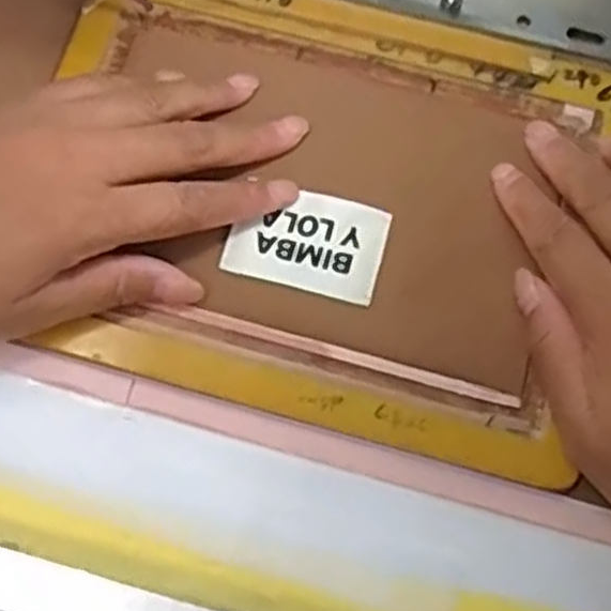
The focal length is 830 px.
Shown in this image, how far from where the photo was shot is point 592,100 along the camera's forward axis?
1.075 feet

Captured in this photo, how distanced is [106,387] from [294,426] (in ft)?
0.228

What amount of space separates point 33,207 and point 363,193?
124 millimetres

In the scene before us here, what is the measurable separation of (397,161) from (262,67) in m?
0.068

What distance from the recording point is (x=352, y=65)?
0.335 meters

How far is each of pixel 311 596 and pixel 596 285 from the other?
14.1 centimetres

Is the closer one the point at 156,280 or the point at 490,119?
the point at 156,280

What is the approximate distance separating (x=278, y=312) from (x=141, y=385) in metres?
0.056

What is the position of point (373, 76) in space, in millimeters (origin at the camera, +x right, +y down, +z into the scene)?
(28, -94, 335)

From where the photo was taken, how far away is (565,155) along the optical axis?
0.307 metres

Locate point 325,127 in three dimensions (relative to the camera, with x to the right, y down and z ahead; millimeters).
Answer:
(8, -71, 331)

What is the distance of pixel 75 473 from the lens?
11.72 inches

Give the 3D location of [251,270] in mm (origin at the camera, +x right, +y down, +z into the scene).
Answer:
(-20, -13, 313)

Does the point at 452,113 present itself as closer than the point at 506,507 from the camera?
No

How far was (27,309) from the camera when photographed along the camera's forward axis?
27.9cm

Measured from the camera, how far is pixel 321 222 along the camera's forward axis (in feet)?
1.038

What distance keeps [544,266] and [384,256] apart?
0.193ft

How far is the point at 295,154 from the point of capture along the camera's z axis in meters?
0.325

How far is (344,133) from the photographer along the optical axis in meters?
0.331

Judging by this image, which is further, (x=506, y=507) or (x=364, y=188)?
(x=364, y=188)

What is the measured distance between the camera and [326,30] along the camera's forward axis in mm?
335
